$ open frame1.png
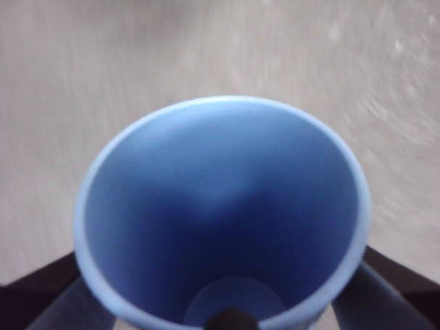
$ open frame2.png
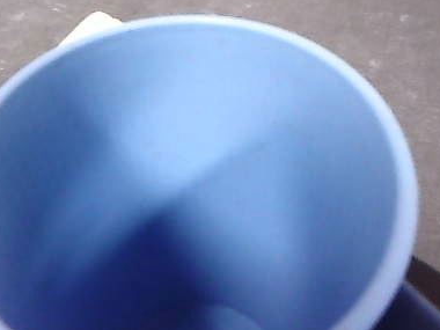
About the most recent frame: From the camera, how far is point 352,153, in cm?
9.6

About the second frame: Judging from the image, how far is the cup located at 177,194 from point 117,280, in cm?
4.3

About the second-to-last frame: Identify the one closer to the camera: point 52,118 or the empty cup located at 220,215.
empty cup located at 220,215

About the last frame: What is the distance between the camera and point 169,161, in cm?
12.7

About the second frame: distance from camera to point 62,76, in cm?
9.8

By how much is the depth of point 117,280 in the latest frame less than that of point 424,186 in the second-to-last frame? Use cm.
21.6

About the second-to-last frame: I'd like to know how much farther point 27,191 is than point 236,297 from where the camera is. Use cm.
3.0

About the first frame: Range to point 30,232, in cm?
17.5

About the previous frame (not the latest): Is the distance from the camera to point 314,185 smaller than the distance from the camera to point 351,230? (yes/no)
No

